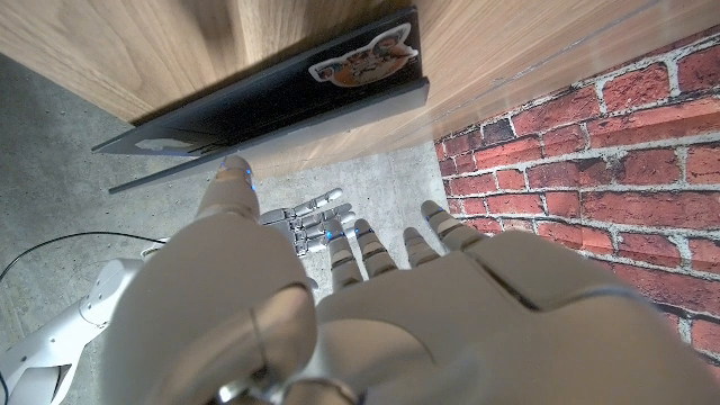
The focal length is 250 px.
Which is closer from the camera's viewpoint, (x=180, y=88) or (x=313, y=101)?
(x=180, y=88)

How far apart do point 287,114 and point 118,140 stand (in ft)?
0.47

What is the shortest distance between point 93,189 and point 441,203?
119.0cm

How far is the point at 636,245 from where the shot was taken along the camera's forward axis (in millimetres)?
491

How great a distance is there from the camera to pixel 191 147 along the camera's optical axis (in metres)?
0.29

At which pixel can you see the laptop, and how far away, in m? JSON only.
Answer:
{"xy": [282, 95], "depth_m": 0.210}

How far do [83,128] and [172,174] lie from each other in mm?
831

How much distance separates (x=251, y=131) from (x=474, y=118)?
2.006ft

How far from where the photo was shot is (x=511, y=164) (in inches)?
28.17

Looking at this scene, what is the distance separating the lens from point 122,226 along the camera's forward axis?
76.6 centimetres

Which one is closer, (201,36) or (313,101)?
(201,36)

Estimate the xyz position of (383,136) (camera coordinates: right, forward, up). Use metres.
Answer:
(0.068, 0.597, 0.158)

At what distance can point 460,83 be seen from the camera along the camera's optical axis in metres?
0.34

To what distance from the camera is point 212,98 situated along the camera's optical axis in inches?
7.28

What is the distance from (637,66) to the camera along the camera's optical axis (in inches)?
17.19

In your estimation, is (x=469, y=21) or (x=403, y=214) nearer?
(x=469, y=21)

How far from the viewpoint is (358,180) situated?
3.283 feet

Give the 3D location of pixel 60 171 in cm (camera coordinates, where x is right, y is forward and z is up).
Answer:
(-84.3, 71.8, 9.7)
